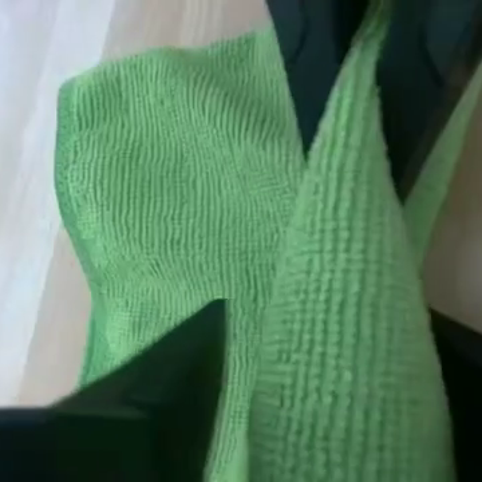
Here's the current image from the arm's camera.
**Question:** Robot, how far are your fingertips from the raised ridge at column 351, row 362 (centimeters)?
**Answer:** I'd put it at 4.3 cm.

